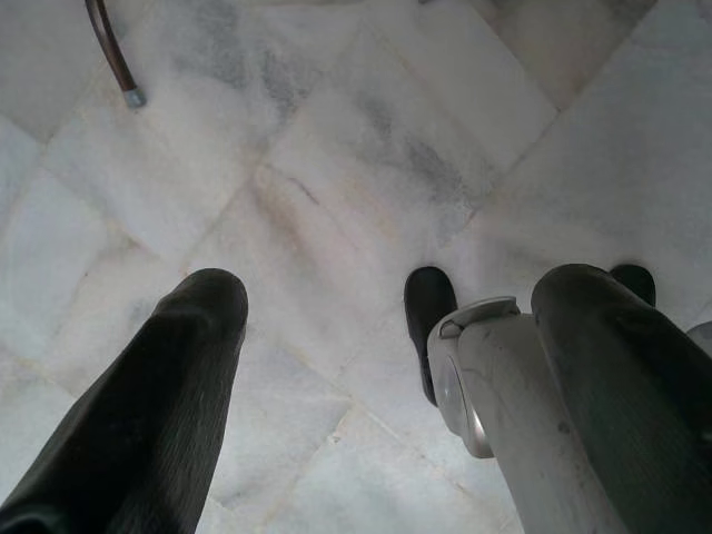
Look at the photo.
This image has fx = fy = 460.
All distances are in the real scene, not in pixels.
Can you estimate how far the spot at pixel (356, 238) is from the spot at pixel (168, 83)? Roughly 33.7 cm
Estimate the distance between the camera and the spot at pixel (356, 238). Roughly 61.0 cm
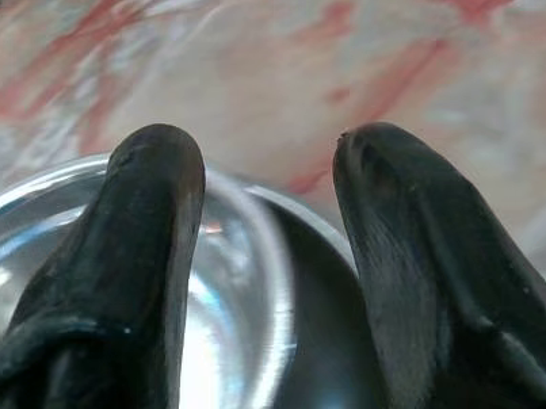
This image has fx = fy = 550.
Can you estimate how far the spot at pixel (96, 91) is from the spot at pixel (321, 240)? Roughly 22.3 cm
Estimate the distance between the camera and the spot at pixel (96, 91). Roughly 34.5 cm
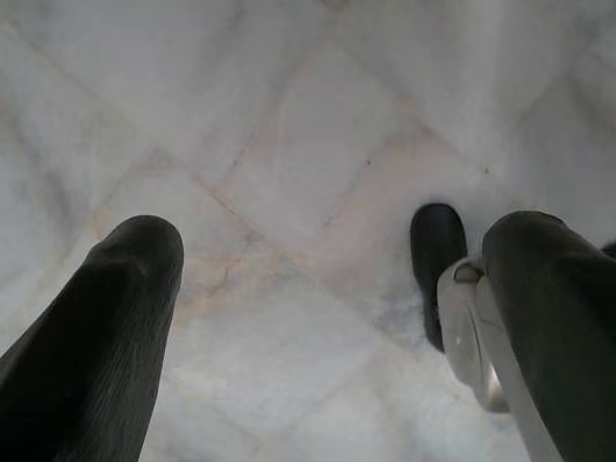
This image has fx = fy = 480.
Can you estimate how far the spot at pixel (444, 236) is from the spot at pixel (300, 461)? Roughly 35.2 cm
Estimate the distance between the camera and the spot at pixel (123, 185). Roughly 61.9 cm
